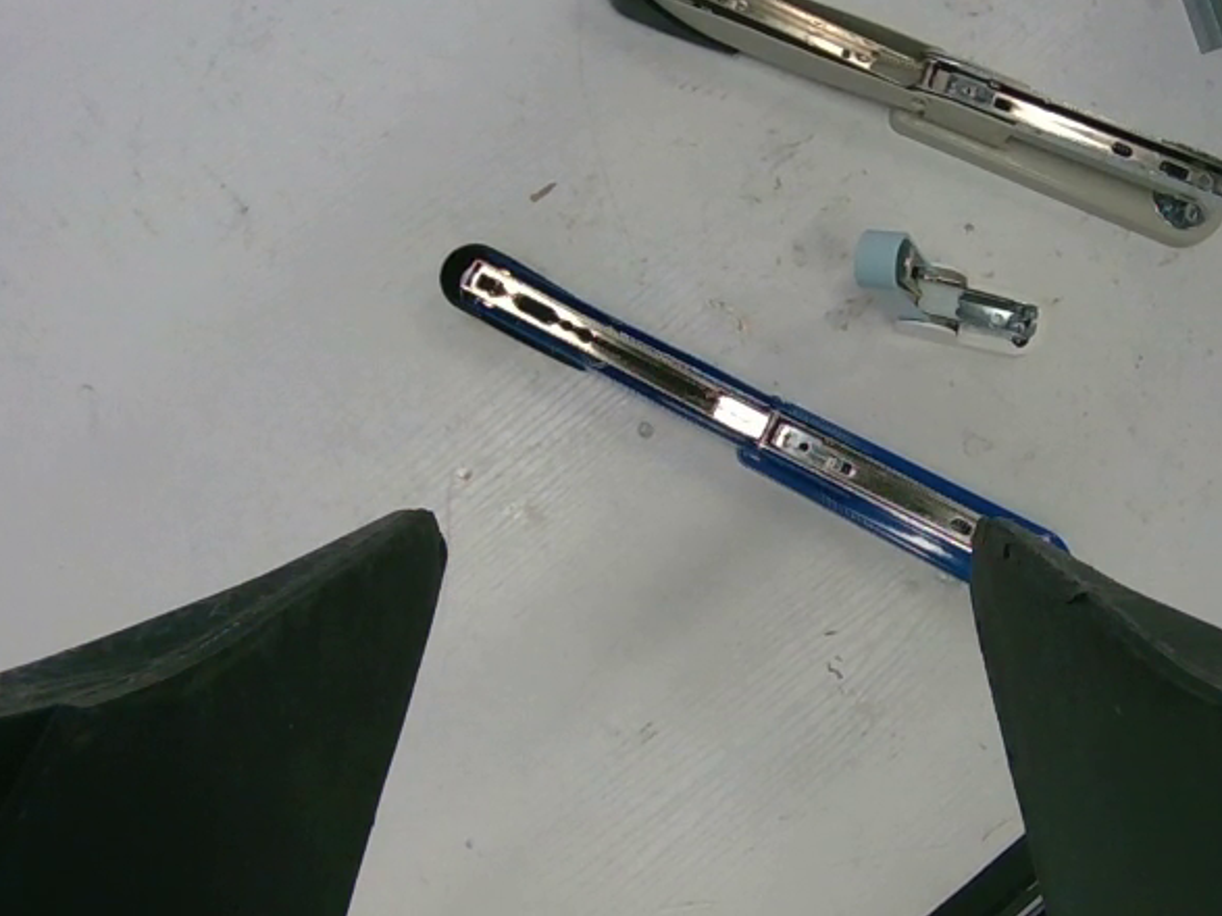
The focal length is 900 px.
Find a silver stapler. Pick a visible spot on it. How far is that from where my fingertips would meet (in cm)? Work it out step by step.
Where the fingertips would meet: pixel (702, 534), depth: about 14.9 cm
Silver stapler: pixel (1127, 175), depth: about 38.2 cm
Ahead = object depth - fingertip depth = 38.2 - 14.9 = 23.3 cm
Right of the fingertips: about 17.3 cm
Down from the fingertips: about -12.6 cm
Straight-line distance = sqrt(ahead^2 + right^2 + down^2) = sqrt(23.3^2 + 17.3^2 + (-12.6)^2) = 31.6 cm
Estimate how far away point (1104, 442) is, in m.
0.40
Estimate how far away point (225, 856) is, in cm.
8.8
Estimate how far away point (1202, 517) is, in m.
0.40
